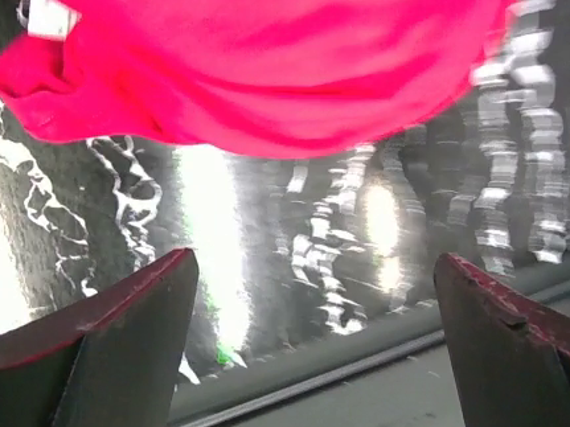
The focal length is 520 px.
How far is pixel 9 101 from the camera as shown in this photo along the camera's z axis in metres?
0.267

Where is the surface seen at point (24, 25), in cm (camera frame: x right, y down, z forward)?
(-14.0, -10.1, 28.2)

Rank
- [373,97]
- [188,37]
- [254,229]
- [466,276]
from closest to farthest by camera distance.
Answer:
[466,276]
[188,37]
[373,97]
[254,229]

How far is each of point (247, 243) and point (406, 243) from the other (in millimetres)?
128

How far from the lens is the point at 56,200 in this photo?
30.7cm

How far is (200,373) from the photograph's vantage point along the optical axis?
36.2 centimetres

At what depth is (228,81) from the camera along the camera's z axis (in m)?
0.283

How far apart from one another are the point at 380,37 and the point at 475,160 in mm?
145

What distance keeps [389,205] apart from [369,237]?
2.8 cm

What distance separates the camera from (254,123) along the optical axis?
303 mm

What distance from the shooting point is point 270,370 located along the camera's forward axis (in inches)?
15.02

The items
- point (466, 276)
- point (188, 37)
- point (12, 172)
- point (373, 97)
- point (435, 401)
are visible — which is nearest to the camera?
point (466, 276)

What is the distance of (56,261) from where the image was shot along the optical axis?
315 millimetres

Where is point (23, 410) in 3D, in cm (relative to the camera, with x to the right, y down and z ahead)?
(-3.3, 2.5, 6.9)

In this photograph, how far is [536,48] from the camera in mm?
401

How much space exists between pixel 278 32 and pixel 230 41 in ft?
0.095

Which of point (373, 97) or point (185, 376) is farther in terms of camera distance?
point (185, 376)

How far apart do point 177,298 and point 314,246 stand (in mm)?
240

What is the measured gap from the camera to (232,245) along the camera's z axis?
0.350 metres

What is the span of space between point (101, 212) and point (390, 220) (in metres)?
0.203

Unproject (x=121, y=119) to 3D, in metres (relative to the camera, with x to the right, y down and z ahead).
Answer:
(-0.086, -0.050, 0.277)

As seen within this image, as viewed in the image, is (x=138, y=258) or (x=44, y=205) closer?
(x=44, y=205)
